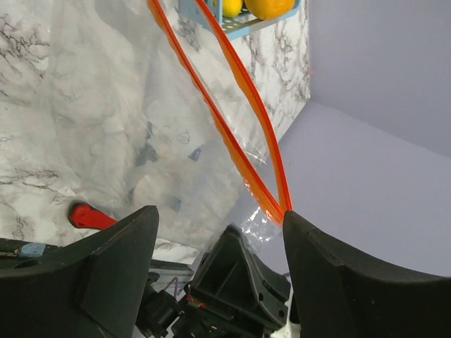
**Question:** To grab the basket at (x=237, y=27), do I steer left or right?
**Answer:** Right

